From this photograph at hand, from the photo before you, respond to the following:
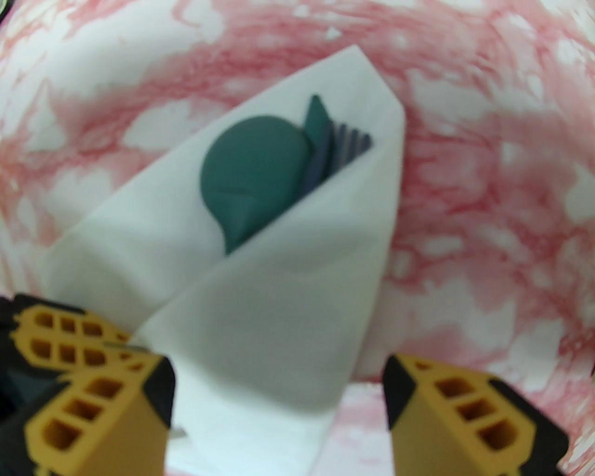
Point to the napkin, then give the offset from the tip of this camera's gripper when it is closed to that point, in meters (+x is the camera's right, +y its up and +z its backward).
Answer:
[288, 315], offset (0.001, 0.017, -0.017)

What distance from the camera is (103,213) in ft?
0.429

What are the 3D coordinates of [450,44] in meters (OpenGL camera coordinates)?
(0.077, 0.080, -0.103)

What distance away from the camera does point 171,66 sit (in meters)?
0.125

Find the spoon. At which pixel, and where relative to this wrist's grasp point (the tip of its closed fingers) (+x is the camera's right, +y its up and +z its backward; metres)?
(253, 171), offset (-0.011, 0.067, -0.016)

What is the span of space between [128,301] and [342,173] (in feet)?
0.358

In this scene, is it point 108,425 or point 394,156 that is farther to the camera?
point 394,156

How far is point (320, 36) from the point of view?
0.113 meters

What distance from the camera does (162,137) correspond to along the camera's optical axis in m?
0.125

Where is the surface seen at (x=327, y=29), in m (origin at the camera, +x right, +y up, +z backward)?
(0.021, 0.084, -0.113)

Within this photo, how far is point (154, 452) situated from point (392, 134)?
0.136m

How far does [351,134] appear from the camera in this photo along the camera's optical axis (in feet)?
0.356

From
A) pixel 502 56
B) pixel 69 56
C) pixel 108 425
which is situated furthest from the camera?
pixel 69 56

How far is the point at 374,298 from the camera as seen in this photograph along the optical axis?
10.6 centimetres

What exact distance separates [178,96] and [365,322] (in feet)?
0.396

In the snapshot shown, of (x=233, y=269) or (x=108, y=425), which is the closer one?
(x=108, y=425)

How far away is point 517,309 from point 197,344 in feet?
0.453

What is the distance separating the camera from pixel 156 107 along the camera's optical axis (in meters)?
0.126

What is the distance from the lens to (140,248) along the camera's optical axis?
0.416 feet
